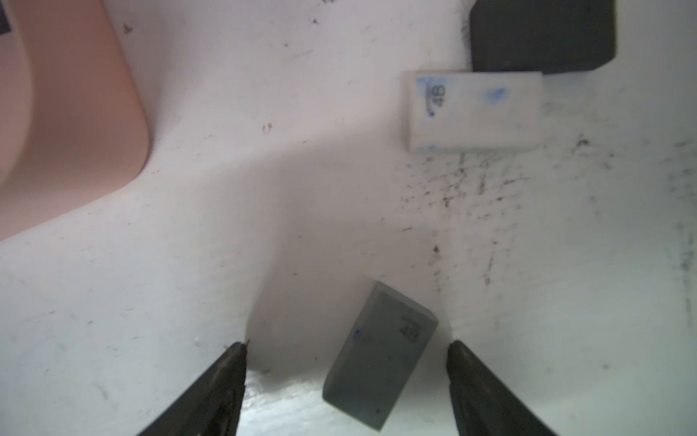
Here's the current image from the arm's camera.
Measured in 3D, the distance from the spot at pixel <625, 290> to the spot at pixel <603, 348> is 2.3 centimetres.
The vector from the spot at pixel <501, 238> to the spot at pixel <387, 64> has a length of 7.6 centimetres.
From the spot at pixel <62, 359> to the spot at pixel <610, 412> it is 22.0 centimetres.
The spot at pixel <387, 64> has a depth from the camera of 9.2 centimetres.
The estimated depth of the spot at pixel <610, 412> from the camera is 9.7 centimetres.
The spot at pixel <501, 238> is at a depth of 9.5 centimetres.
